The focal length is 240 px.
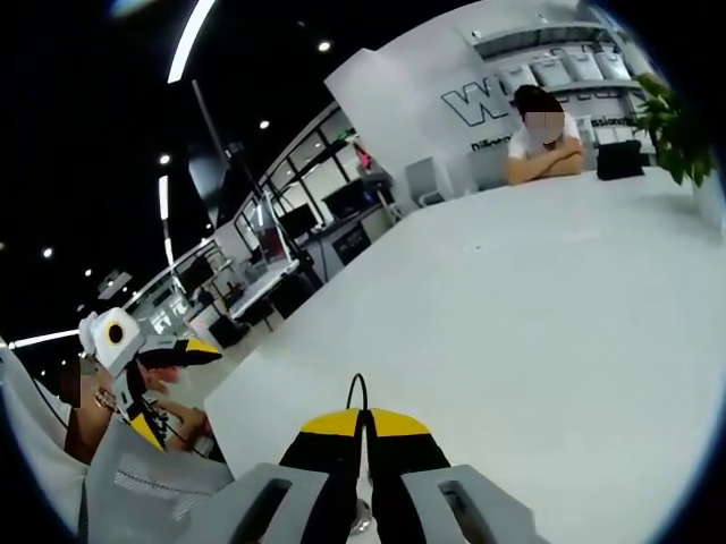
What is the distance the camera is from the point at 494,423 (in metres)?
0.166

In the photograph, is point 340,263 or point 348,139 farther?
point 348,139

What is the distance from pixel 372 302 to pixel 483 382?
314 millimetres

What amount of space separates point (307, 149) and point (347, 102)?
1672mm

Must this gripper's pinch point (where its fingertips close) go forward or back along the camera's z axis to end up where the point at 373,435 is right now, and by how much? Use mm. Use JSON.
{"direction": "back", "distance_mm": 47}

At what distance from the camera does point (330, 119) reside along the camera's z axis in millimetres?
3028

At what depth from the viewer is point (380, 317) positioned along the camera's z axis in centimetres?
42.5

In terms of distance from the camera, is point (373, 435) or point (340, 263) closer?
point (373, 435)

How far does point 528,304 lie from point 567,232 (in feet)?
0.765

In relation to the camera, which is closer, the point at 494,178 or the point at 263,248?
the point at 263,248

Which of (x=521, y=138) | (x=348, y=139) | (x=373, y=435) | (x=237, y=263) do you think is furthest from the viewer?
(x=237, y=263)

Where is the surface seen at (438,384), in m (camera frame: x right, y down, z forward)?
(0.080, 0.102, 0.239)

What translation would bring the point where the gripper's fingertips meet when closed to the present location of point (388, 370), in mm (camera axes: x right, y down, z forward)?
(26, 41, 175)

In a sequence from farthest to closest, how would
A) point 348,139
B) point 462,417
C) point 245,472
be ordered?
point 348,139 → point 245,472 → point 462,417

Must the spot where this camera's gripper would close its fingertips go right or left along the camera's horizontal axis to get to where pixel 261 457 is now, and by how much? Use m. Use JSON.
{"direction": "left", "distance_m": 0.143}

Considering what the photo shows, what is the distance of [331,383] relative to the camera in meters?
0.327

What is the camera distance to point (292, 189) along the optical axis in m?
4.210

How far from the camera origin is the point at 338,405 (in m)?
0.283

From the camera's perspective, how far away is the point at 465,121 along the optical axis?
1.778 metres

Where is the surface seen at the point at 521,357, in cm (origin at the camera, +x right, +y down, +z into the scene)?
(16.4, 7.0, 20.7)

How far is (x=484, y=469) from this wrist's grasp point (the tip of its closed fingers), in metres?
0.121

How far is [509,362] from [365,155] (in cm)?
265.8

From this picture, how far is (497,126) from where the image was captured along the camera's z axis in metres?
1.655

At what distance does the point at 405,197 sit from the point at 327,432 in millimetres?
2685

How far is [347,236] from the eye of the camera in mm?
2346

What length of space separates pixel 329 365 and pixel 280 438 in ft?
0.471

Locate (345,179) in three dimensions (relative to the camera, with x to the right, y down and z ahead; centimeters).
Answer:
(-32.3, -182.3, 360.8)
